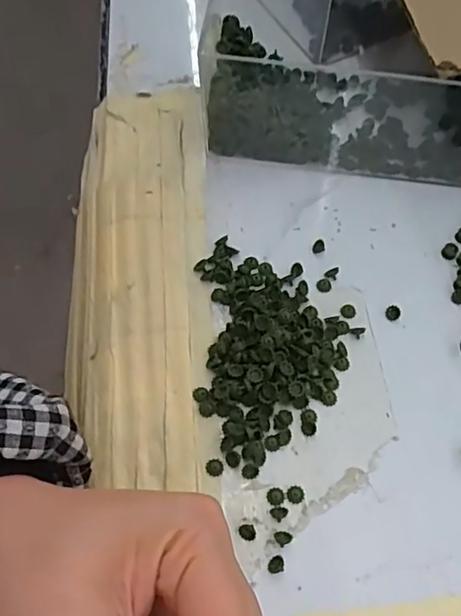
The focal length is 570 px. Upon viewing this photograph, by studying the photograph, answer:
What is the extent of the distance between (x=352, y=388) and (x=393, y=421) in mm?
27

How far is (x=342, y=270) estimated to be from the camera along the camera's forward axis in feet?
1.053

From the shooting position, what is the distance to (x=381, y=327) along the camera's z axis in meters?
0.305

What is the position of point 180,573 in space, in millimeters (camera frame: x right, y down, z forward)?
(-15, 77, 159)

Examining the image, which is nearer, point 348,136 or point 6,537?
point 6,537

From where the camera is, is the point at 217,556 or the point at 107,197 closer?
the point at 217,556

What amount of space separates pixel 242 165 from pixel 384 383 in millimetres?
161

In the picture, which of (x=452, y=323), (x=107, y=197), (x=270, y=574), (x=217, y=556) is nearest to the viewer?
(x=217, y=556)

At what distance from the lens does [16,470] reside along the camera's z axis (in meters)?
0.203

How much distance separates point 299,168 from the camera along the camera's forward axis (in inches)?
14.00

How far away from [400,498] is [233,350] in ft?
0.357

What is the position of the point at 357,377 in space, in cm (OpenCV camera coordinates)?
(6.6, 3.6, 29.1)

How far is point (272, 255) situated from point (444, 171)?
0.122 m

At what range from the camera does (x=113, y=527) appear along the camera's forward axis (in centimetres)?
16.8

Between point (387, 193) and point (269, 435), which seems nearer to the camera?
point (269, 435)

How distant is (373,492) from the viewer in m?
0.260

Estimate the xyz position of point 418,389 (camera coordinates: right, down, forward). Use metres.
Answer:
(0.098, 0.042, 0.287)

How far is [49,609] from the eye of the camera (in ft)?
0.505

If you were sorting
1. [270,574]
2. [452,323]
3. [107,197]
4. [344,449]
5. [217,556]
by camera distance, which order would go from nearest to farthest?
[217,556], [270,574], [344,449], [452,323], [107,197]

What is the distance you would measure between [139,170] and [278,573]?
237 mm

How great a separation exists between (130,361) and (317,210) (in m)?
0.145

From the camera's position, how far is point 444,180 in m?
0.350

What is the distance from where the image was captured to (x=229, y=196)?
347 millimetres
